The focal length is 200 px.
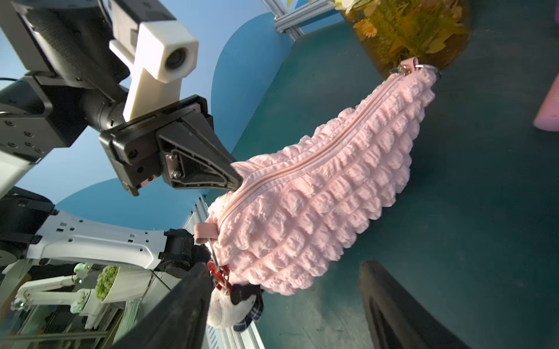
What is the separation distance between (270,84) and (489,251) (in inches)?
30.68

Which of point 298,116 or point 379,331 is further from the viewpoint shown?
point 298,116

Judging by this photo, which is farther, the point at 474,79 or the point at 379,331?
the point at 474,79

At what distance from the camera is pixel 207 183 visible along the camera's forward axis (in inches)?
7.84

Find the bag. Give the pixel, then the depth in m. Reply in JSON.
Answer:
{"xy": [317, 196], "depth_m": 0.194}

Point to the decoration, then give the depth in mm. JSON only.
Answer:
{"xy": [226, 308], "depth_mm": 219}

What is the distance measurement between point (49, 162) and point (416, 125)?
92.0 cm

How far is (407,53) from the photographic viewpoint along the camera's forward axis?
322 mm

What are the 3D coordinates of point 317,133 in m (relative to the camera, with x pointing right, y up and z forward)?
(0.043, 0.033, 0.225)

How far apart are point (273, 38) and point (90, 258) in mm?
827

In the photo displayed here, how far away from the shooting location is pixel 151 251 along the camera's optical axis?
0.435 meters

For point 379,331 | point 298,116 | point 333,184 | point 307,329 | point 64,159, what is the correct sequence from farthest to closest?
point 64,159 > point 298,116 > point 307,329 > point 333,184 > point 379,331

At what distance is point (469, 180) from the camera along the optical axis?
0.240 m

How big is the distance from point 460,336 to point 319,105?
0.443m

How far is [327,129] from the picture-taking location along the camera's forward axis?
217 mm

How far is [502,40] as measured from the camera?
0.906ft

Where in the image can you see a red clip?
[216,273]

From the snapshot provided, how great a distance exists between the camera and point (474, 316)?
196 millimetres

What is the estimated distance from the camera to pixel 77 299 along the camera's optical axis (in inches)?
42.86

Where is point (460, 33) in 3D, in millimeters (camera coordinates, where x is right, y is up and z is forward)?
(280, 188, 302)
